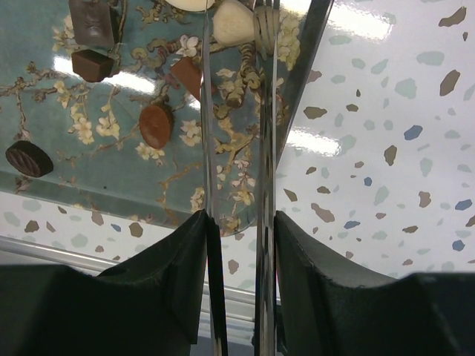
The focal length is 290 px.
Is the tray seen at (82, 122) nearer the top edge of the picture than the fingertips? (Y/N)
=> Y
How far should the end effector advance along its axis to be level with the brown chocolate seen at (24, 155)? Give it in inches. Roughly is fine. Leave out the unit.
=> 4
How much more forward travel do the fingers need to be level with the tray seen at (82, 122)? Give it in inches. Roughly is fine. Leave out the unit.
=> 5
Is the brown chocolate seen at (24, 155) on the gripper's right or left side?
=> left
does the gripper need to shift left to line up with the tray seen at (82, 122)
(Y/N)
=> Y
